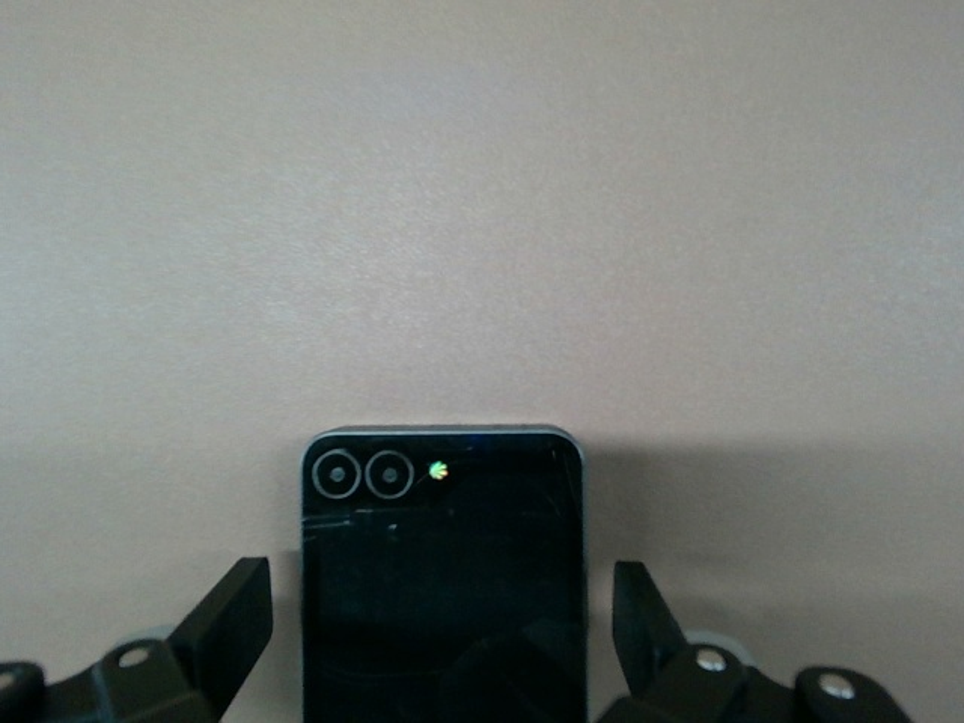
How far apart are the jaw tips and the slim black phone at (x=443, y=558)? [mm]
roughly 21 mm
